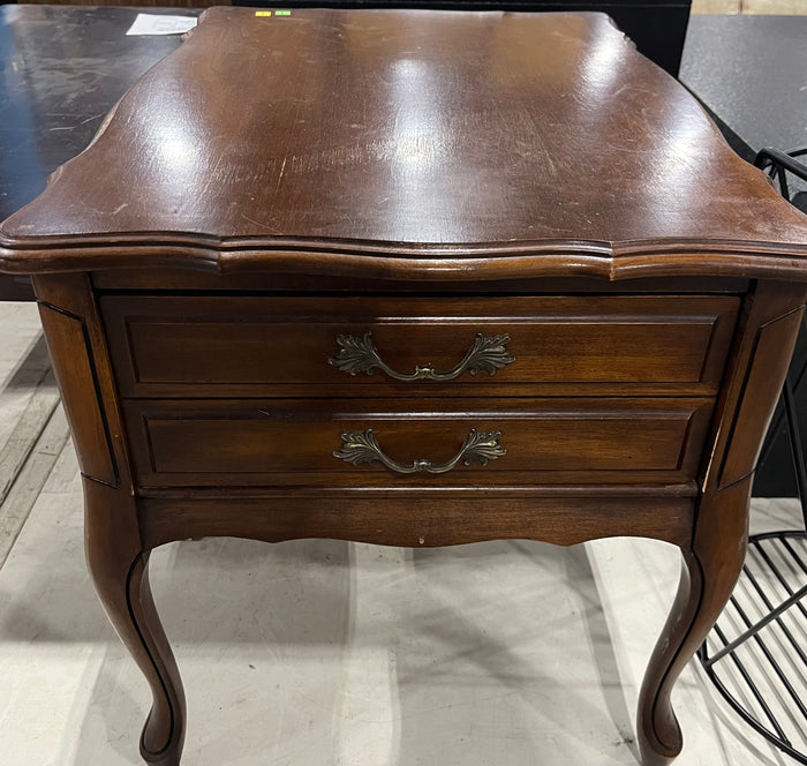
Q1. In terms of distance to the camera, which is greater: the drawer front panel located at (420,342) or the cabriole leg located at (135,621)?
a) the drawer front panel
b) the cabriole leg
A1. b

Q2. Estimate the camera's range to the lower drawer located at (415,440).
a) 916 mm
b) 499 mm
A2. a

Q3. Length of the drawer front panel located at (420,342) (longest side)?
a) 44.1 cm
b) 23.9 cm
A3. a

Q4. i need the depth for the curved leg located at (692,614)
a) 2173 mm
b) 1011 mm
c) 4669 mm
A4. b

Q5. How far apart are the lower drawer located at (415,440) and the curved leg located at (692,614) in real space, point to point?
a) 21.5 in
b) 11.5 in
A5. b

